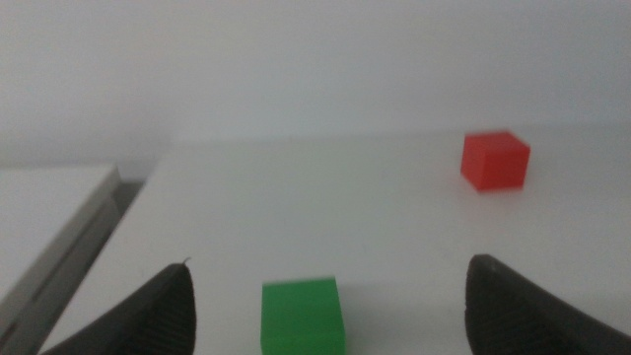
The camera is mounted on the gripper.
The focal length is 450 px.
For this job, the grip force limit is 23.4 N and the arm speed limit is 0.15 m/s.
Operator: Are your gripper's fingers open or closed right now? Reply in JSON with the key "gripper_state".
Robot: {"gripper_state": "open"}
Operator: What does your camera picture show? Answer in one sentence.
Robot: It shows a green cube and a red cube on a light grey surface, with dark gripper fingers at the bottom of the view.
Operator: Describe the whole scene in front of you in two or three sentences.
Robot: A green cube sits on a plain light grey surface near the bottom of the view, between two dark gripper fingers. A red cube is farther back on the right, and a pale raised ledge or block runs along the left edge. The background is a plain, pale grey.
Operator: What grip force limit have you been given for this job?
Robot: 23.4 N
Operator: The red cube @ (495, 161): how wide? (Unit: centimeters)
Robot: 6.9 cm
